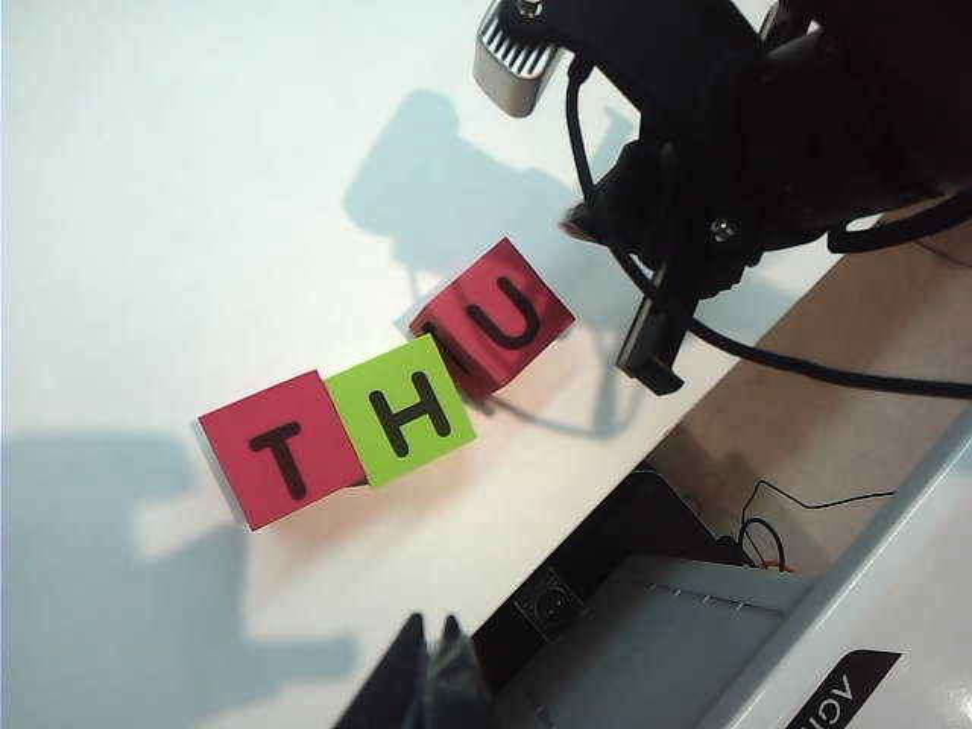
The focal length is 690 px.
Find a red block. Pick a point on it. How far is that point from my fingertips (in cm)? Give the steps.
Where the fingertips would meet: pixel (431, 642), depth ≈ 9.5 cm
Red block: pixel (497, 315), depth ≈ 30.9 cm
Forward = object depth - fingertip depth = 30.9 - 9.5 = 21.4 cm
Right of the fingertips ≈ 0.9 cm
Down from the fingertips ≈ -6.1 cm
Distance = sqrt(forward^2 + right^2 + down^2) = sqrt(21.4^2 + 0.9^2 + (-6.1)^2) = 22.3 cm
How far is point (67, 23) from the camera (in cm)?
33.4
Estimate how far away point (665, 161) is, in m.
0.23
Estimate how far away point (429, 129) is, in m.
0.37
